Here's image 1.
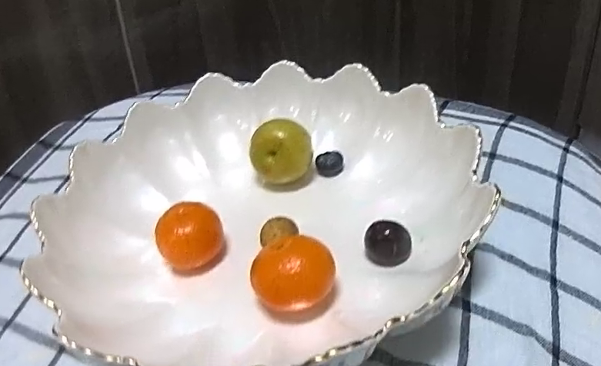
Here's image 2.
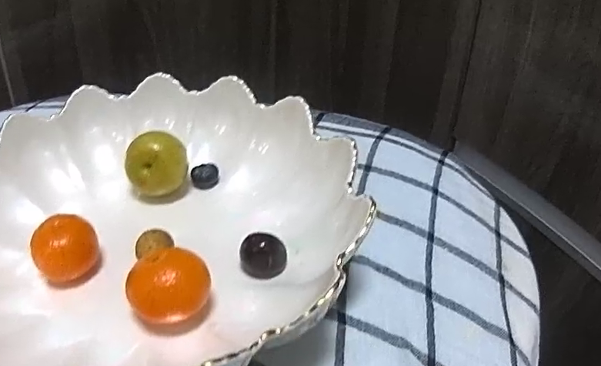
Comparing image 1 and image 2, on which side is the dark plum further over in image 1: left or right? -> right
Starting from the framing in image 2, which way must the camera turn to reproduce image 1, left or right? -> left
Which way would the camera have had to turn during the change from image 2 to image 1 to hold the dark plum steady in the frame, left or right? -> right
